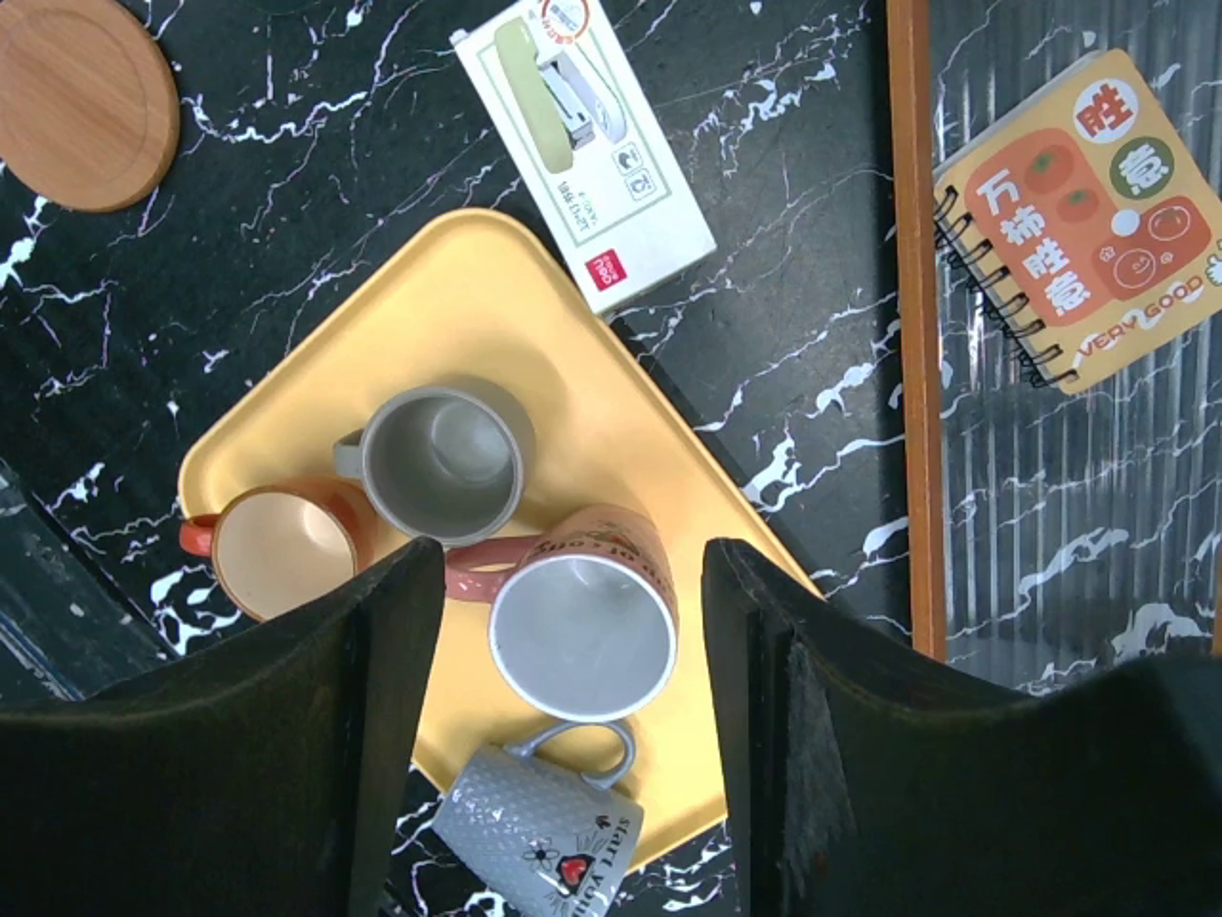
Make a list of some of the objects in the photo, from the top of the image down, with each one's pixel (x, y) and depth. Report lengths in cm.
1. white stapler box: [554, 79], 27.1 cm
2. round wooden coaster: [90, 106], 31.9 cm
3. orange spiral notebook: [1087, 226], 28.2 cm
4. yellow tray: [474, 291], 32.6 cm
5. gray mug: [447, 463], 34.1 cm
6. orange mug: [273, 551], 33.9 cm
7. pink mug: [583, 621], 31.7 cm
8. gray mug: [552, 841], 33.6 cm

